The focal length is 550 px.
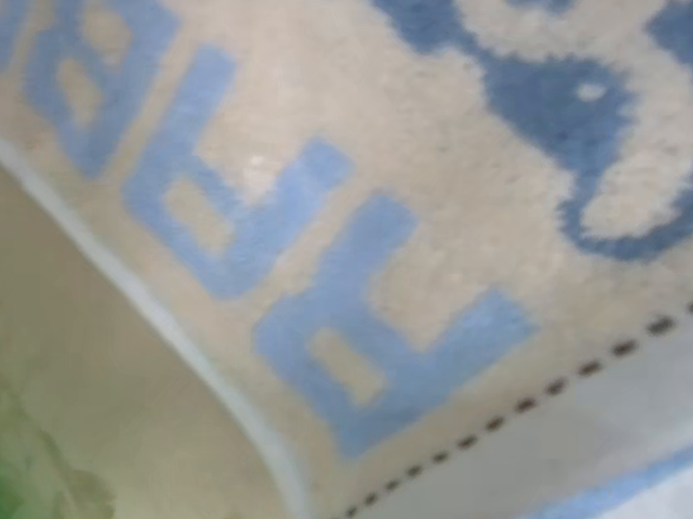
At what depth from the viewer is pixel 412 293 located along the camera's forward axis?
0.126 metres

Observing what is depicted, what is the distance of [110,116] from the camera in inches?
5.07

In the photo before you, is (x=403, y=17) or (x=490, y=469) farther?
(x=490, y=469)

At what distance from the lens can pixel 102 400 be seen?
159mm

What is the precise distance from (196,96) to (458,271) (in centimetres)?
6.4

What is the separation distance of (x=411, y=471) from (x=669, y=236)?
6.5 centimetres

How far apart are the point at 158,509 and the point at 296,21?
0.138 m

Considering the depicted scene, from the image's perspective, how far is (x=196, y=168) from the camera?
5.04 inches

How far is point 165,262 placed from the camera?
0.453ft

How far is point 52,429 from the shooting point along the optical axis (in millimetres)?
169

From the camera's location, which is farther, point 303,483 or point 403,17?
point 303,483

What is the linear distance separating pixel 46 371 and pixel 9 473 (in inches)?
2.21

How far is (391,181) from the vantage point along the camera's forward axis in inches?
4.70

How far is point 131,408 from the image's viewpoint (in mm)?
156

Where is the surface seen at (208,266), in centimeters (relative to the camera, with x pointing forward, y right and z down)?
(13.5, -3.4, 0.1)

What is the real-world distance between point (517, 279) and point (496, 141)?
0.080 ft

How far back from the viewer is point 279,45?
11.6cm

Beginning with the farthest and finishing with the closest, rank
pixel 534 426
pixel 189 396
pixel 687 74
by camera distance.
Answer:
pixel 189 396, pixel 534 426, pixel 687 74

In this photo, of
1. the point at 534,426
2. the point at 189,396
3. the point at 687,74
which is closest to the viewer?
the point at 687,74

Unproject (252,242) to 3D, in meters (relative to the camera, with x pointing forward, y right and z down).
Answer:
(0.130, -0.022, -0.004)

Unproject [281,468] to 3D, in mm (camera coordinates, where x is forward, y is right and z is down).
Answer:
(148, -18, 52)

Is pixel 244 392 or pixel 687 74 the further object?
pixel 244 392
